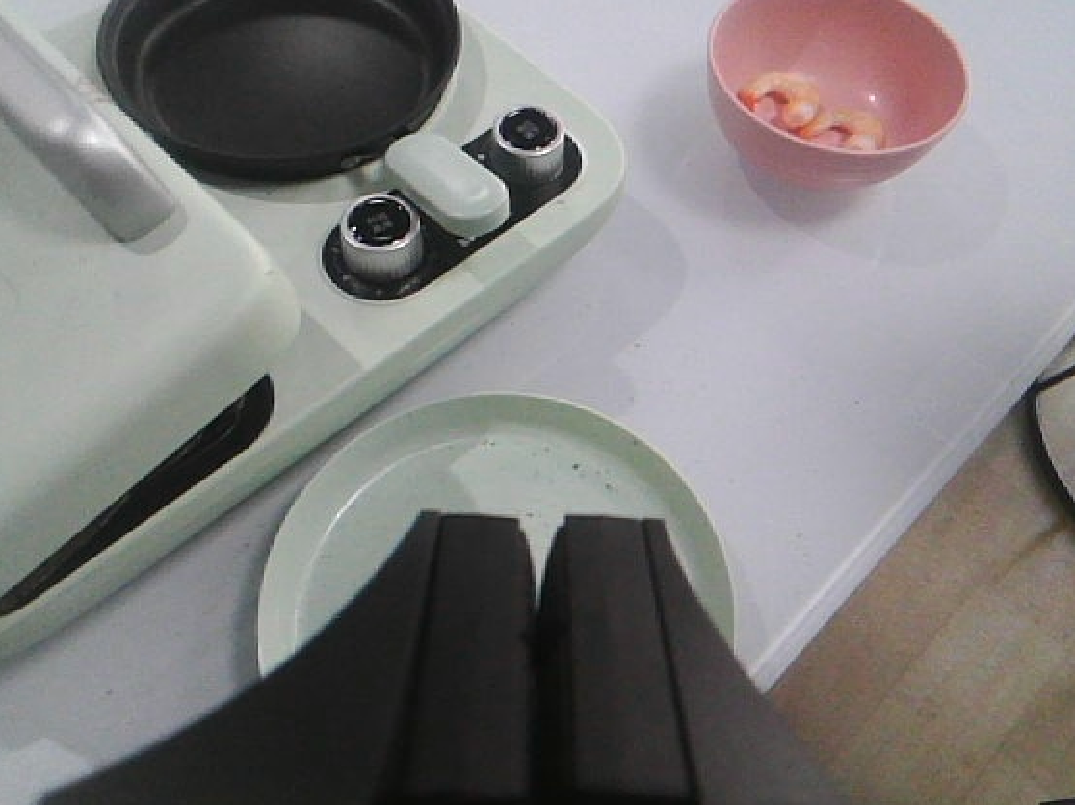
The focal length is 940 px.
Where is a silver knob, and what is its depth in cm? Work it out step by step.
Location: (380, 224)
Edges: (376, 193), (385, 281)
Apparent size = √((385 - 376)² + (281 - 193)²) = 88 px
Actual size ≈ 3.7 cm
Depth = focal length × actual size / apparent size = 940 × 3.7 / 88 = 39.5 cm
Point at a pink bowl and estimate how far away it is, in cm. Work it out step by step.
Location: (877, 56)
Edges: (709, 82), (968, 82)
Apparent size = 968 - 709 = 259 px
Actual size ≈ 13.4 cm
Depth = focal length × actual size / apparent size = 940 × 13.4 / 259 = 48.6 cm
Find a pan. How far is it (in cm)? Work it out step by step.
Location: (268, 64)
Edges: (99, 65), (453, 65)
Apparent size = 453 - 99 = 354 px
Actual size ≈ 16.2 cm
Depth = focal length × actual size / apparent size = 940 × 16.2 / 354 = 43.0 cm
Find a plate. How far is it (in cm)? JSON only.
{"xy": [538, 461], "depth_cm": 41.7}
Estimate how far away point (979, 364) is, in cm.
46.4
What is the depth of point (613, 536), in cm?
10.9
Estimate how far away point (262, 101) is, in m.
0.461
